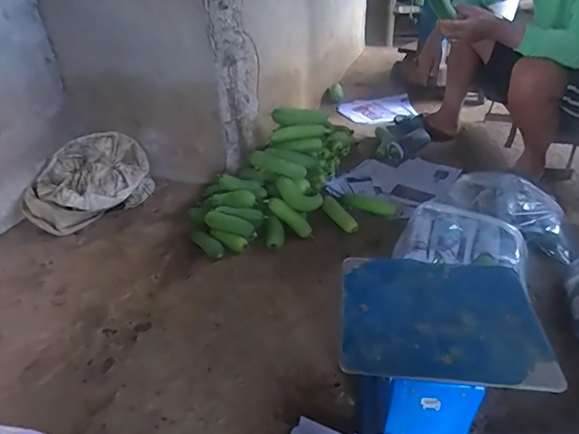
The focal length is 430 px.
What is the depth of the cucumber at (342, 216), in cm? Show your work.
Edge pixels: (323, 197), (356, 230)
Physical size ~ 14.4 cm
Size in the image = sqrt((356 - 323)**2 + (230 - 197)**2) = 47 px
Distance from the camera = focal length * physical size / size in the image = 430 * 14.4 / 47 = 131.7 cm
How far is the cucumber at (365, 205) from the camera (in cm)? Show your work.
Edge pixels: (341, 196), (396, 212)
Physical size ~ 18.6 cm
Size in the image = sqrt((396 - 341)**2 + (212 - 196)**2) = 57 px
Distance from the camera = focal length * physical size / size in the image = 430 * 18.6 / 57 = 140.3 cm
